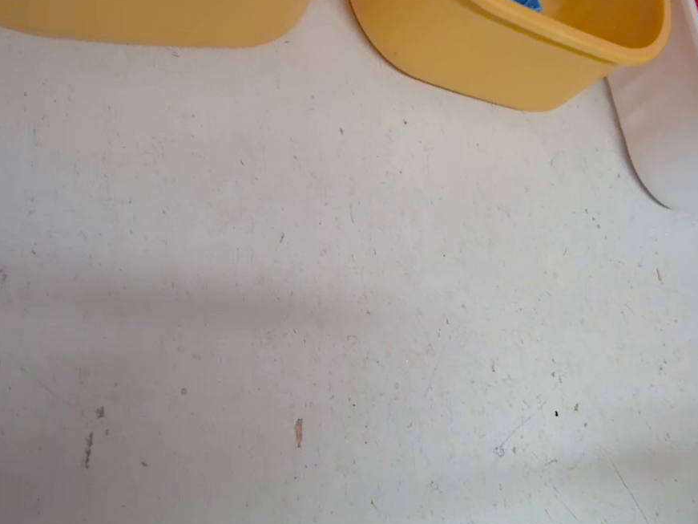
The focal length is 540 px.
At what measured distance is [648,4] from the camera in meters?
0.28

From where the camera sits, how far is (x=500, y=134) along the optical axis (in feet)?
0.96

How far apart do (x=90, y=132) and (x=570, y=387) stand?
233 mm

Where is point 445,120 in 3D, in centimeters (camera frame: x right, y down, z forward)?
(5.0, -6.5, 28.0)

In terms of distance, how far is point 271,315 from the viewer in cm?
20.9

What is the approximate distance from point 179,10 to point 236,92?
3.9 cm

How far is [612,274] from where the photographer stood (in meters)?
0.30

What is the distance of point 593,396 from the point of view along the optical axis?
0.872 ft

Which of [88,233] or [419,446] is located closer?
[88,233]

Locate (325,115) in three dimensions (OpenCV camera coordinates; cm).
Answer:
(-0.9, -5.8, 24.9)

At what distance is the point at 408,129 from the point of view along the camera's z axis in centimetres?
26.7

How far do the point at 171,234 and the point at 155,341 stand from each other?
0.04 m

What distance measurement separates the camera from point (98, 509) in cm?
16.5

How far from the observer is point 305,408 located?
0.663ft

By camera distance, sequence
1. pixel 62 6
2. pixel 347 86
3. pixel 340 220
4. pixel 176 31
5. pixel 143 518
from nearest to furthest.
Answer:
pixel 143 518, pixel 62 6, pixel 176 31, pixel 340 220, pixel 347 86

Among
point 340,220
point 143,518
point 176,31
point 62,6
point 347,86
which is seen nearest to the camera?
point 143,518

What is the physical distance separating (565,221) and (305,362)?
172 mm

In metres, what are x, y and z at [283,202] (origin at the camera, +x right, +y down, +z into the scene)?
(-0.026, -0.021, 0.226)

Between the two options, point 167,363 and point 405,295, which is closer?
point 167,363

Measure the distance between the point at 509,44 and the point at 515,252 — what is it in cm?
8.9

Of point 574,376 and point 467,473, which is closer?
point 467,473

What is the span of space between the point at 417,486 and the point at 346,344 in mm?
61

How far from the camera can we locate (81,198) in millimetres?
195
